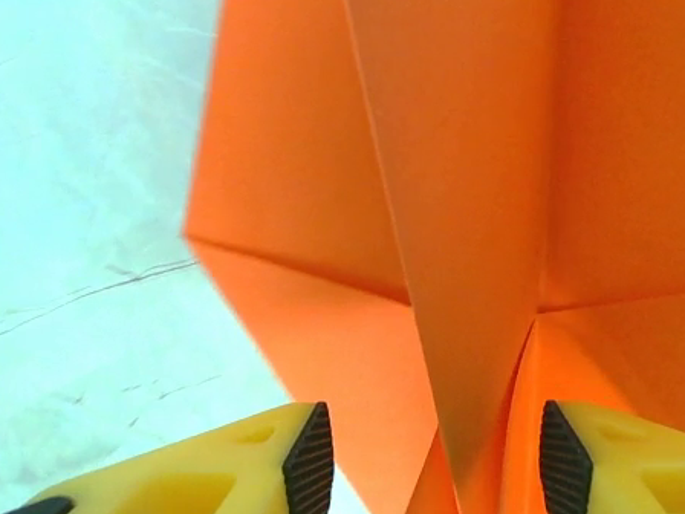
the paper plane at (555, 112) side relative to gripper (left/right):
right
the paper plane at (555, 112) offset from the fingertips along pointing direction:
35 millimetres
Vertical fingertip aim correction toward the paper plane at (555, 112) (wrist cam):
up
